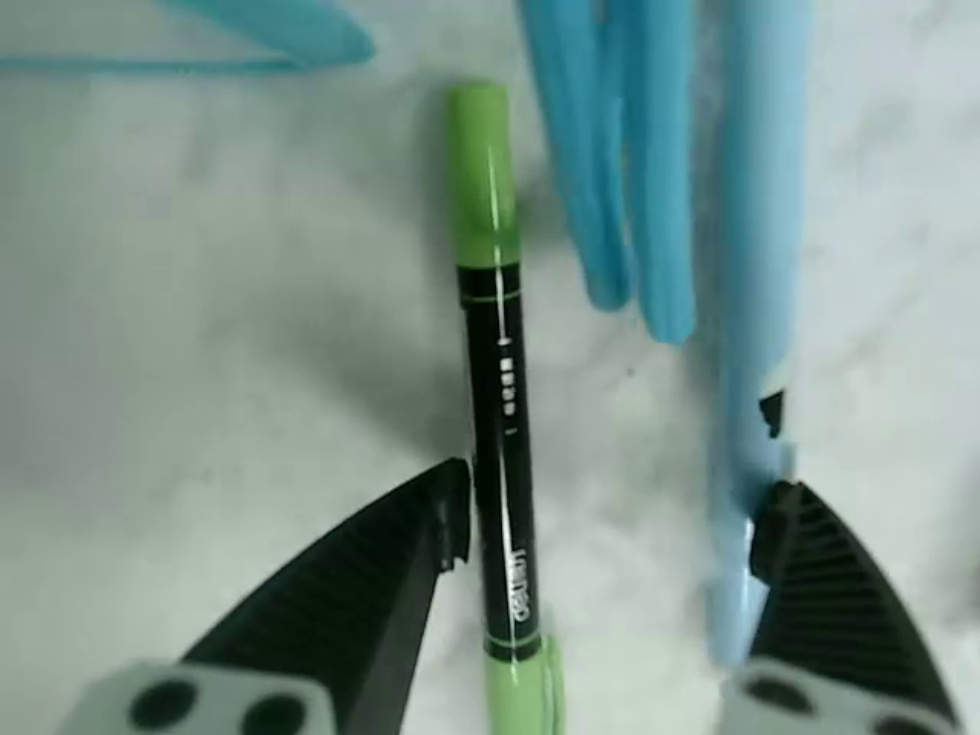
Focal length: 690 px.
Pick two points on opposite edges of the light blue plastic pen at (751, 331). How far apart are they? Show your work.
Physical span ~ 1.3 cm
Edge pixels: (722, 330), (793, 333)
Apparent span = sqrt((793 - 722)**2 + (333 - 330)**2) = 71 px
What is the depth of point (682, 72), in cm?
10.6
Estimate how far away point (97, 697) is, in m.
0.074
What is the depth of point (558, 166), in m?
0.117
